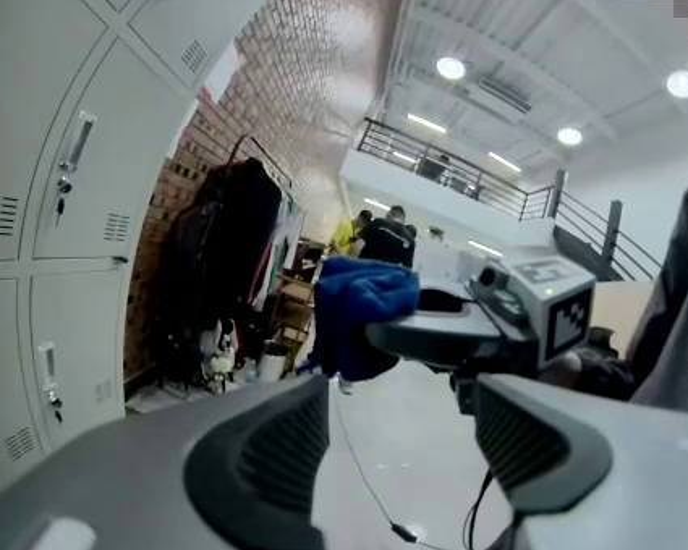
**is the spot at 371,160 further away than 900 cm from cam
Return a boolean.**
False

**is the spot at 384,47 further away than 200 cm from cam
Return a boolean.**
True

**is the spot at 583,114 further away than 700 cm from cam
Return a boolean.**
False

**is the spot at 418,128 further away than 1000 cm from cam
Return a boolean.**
False

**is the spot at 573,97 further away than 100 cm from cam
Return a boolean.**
True

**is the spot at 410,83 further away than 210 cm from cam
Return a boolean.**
True

